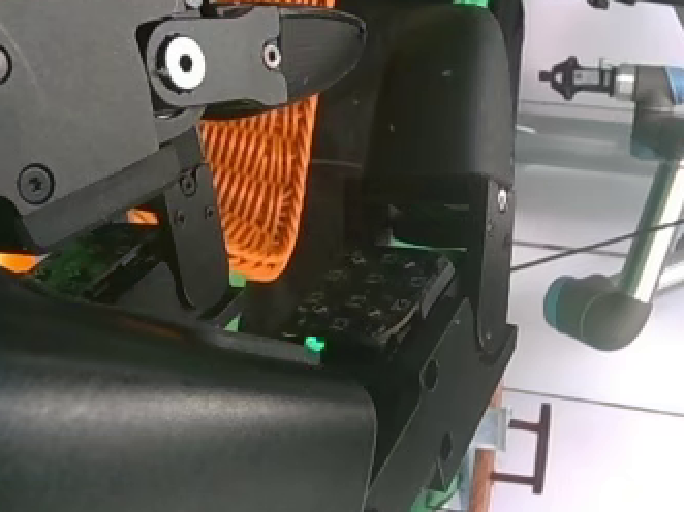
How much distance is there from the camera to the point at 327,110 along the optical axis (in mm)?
943

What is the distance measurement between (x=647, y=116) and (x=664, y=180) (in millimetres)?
141

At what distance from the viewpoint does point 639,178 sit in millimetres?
1874

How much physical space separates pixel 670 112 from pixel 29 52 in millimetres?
1538

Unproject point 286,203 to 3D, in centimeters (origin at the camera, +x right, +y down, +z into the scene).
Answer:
(-3.0, -3.0, 44.5)

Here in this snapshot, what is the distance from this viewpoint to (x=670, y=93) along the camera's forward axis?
1.471 meters

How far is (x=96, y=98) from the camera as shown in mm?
115

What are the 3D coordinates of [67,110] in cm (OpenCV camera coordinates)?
(-3.8, -2.0, 11.2)

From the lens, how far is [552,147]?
1.649m

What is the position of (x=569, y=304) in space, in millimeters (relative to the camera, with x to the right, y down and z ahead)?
(436, 92, 1525)

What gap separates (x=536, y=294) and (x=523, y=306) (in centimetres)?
4.3

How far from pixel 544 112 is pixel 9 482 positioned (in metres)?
1.649

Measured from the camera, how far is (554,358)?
6.377 ft

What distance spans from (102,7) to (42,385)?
6.4 cm

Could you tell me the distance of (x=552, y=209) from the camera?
1922 millimetres

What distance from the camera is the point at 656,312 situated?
1876 mm

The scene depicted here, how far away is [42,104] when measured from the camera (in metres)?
0.108
